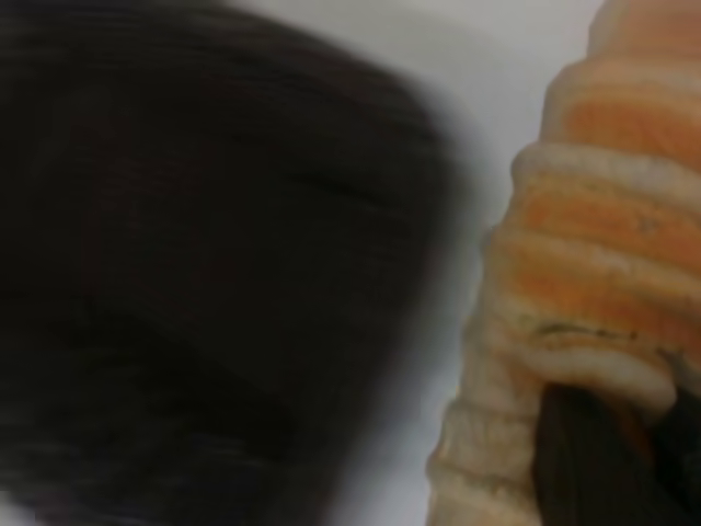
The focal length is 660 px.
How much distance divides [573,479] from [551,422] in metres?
0.022

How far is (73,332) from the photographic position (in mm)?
340

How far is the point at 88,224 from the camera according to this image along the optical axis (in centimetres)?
34.7

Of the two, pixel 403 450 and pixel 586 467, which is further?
pixel 403 450

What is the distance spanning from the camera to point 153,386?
0.329m

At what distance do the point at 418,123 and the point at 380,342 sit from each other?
0.360 feet

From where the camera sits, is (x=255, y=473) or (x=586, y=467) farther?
(x=255, y=473)

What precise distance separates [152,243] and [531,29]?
21.5 centimetres

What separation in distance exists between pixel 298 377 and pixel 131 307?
0.092 metres

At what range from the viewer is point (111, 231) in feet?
1.126

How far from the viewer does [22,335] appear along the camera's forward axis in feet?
1.133

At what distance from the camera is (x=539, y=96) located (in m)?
0.316

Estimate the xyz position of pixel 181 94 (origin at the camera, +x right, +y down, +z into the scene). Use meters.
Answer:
(-0.085, -0.091, 0.349)

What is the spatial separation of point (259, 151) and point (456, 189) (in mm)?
101

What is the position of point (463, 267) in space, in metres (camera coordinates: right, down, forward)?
(0.056, 0.000, 0.311)

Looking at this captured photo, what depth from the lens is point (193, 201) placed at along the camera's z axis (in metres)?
0.339

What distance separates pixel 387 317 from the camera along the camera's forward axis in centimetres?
31.6

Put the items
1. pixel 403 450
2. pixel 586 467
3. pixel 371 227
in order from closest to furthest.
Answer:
pixel 586 467 < pixel 403 450 < pixel 371 227

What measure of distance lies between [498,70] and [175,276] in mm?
188

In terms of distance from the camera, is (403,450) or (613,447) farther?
(403,450)

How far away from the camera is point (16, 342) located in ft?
1.133

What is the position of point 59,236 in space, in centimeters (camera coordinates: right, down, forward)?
(-14.8, -1.7, 35.0)

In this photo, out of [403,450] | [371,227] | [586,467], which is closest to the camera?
[586,467]
